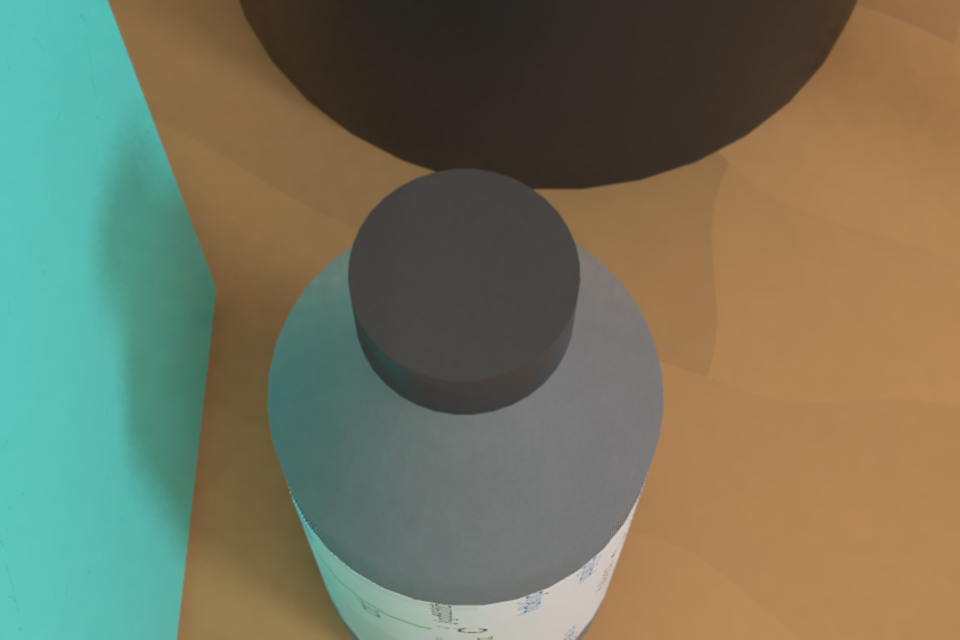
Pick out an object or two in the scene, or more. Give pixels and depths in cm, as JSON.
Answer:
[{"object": "bottle", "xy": [465, 417], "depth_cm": 21.2}]

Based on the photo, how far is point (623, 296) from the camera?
245mm

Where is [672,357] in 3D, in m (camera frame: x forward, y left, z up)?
(0.354, -0.043, -0.008)

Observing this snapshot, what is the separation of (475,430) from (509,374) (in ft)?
0.062

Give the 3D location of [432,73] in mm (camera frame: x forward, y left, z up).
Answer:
(328, 10, 52)

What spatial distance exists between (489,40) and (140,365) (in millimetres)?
93

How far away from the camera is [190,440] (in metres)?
0.333

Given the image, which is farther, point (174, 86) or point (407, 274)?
point (174, 86)

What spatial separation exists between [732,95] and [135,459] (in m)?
0.154

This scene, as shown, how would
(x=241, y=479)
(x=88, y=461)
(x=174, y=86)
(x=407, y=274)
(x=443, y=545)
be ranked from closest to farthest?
1. (x=407, y=274)
2. (x=443, y=545)
3. (x=88, y=461)
4. (x=241, y=479)
5. (x=174, y=86)

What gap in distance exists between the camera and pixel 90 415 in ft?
0.820

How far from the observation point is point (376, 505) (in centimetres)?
22.6

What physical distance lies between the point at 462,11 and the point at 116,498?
112 millimetres

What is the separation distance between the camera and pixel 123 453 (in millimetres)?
273

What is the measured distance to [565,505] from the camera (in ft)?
0.745

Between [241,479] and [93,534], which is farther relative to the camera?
[241,479]

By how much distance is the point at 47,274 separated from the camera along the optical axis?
223 millimetres

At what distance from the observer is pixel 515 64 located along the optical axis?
317 mm
